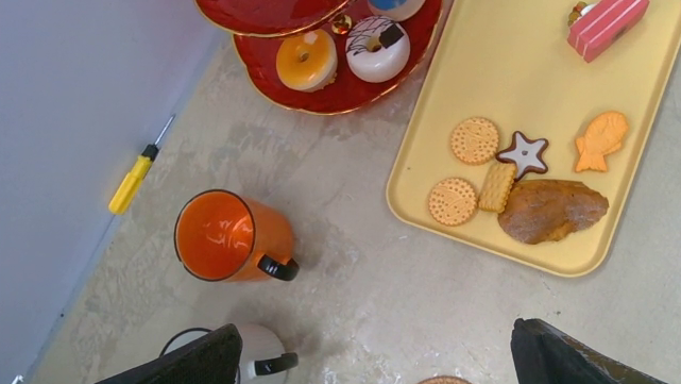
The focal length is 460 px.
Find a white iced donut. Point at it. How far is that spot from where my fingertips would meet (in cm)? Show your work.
Where the fingertips would meet: pixel (383, 330), depth ≈ 14.8 cm
White iced donut: pixel (376, 47), depth ≈ 46.4 cm
Forward = object depth - fingertip depth = 46.4 - 14.8 = 31.6 cm
Right of the fingertips ≈ -2.3 cm
Down from the fingertips ≈ -23.5 cm
Distance = sqrt(forward^2 + right^2 + down^2) = sqrt(31.6^2 + (-2.3)^2 + (-23.5)^2) = 39.4 cm
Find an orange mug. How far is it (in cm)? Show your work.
Pixel: (233, 233)
Edge pixels: (174, 236), (292, 234)
Apparent span = sqrt((292 - 174)^2 + (236 - 234)^2) = 118 px
True span ≈ 11.3 cm
Depth = focal length * true span / apparent span = 460 * 11.3 / 118 = 44.1 cm
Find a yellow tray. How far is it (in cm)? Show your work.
Pixel: (511, 76)
Edge pixels: (431, 67), (645, 141)
Apparent span = sqrt((645 - 431)^2 + (141 - 67)^2) = 226 px
True span ≈ 22.3 cm
Depth = focal length * true span / apparent span = 460 * 22.3 / 226 = 45.4 cm
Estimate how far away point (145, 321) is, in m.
0.537
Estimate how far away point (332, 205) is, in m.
0.494
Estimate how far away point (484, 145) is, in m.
0.450
